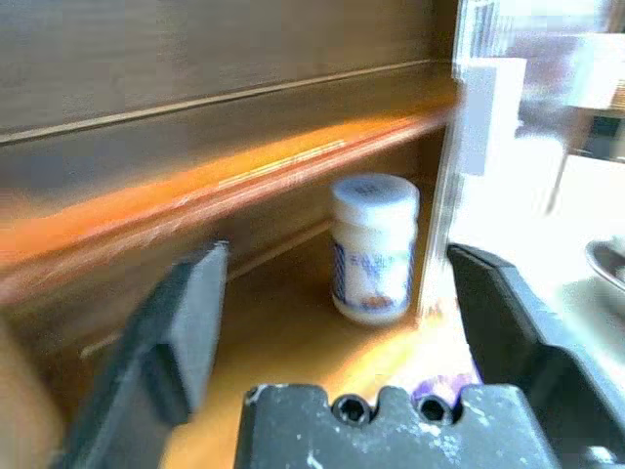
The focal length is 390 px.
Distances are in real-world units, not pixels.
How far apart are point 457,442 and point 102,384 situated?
0.062 meters

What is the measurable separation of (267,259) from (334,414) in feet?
1.011

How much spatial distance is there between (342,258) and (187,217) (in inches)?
6.63

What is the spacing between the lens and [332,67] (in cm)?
34.3

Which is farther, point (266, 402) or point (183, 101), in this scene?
point (183, 101)

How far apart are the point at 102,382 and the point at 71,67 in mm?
203

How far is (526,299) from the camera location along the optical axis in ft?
0.275

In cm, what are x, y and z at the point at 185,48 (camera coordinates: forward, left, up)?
(24.3, 8.1, 12.0)

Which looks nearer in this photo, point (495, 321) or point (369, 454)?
point (369, 454)

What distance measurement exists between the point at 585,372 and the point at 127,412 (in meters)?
0.081

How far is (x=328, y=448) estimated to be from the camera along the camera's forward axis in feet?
0.188

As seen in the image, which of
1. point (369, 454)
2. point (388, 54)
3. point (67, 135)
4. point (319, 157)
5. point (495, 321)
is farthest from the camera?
point (388, 54)

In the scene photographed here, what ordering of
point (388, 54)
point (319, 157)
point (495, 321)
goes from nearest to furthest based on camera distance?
point (495, 321)
point (319, 157)
point (388, 54)

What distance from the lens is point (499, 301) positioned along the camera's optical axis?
0.287 feet

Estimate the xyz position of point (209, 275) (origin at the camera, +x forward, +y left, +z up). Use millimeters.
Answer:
(103, 27, -10)

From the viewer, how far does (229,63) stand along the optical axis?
0.268 m

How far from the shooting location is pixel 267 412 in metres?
0.062

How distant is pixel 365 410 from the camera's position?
6.5 centimetres

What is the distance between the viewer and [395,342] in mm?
266

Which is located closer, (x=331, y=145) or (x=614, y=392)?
(x=614, y=392)

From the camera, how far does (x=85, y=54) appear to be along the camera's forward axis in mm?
209

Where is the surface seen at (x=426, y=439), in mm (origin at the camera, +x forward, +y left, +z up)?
(59, -18, -31)

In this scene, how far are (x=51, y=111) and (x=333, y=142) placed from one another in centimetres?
15.7
